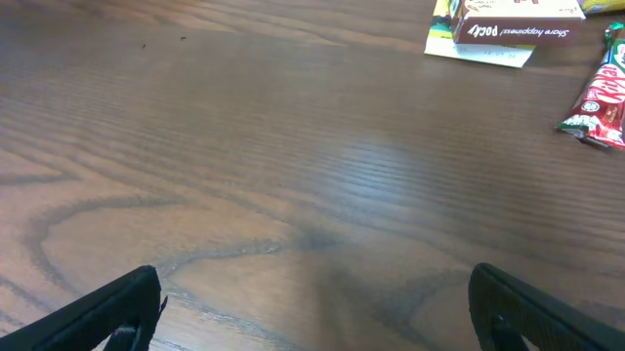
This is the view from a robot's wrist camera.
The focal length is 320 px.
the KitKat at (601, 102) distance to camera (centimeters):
21.3
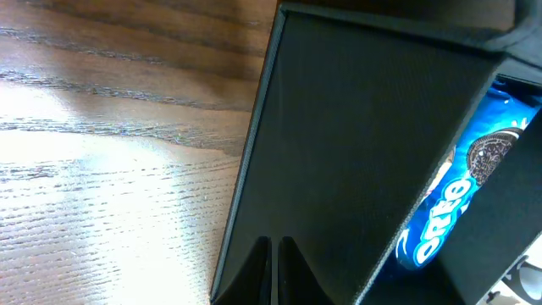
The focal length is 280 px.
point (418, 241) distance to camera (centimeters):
21.5
